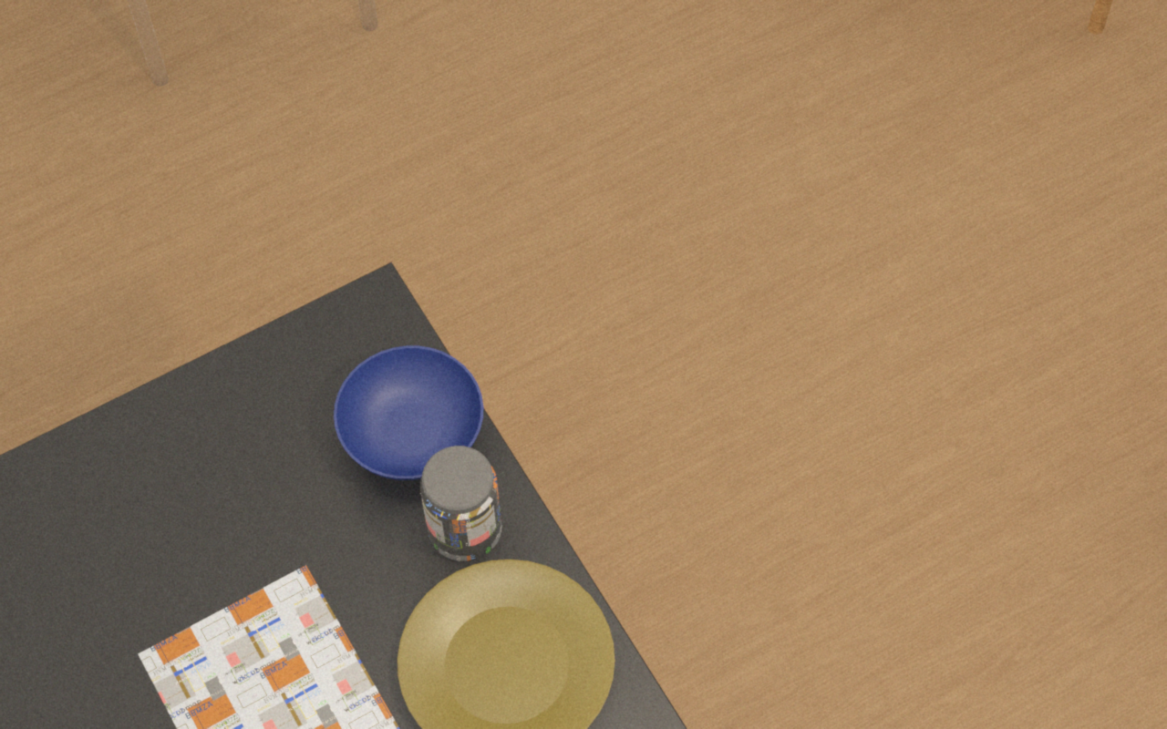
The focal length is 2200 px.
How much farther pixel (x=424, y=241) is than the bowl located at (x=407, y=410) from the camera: 109cm.
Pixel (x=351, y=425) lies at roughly 257cm from the camera.
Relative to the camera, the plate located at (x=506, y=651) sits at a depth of 245cm.
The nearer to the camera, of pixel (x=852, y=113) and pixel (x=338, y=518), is pixel (x=338, y=518).
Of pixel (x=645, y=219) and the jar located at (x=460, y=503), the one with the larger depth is pixel (x=645, y=219).
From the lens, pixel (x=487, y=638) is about 246cm away.
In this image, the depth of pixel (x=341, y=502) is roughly 255cm.
